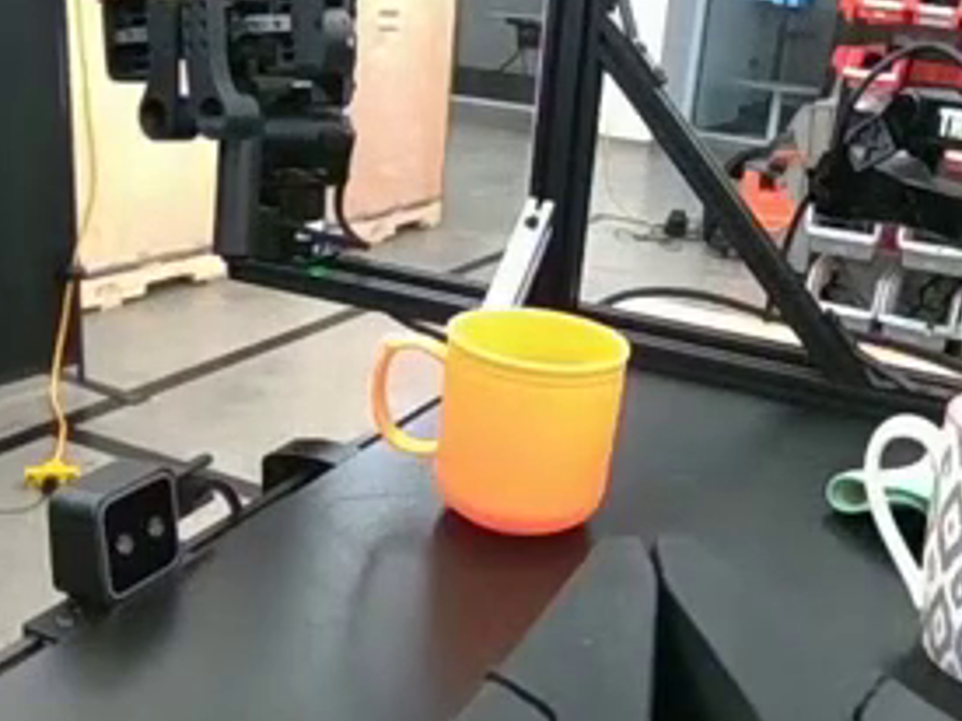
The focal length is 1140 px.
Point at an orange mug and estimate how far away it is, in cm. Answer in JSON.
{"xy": [515, 439], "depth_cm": 51.3}
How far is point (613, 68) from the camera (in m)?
0.757
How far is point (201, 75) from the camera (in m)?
0.732
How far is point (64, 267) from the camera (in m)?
2.823
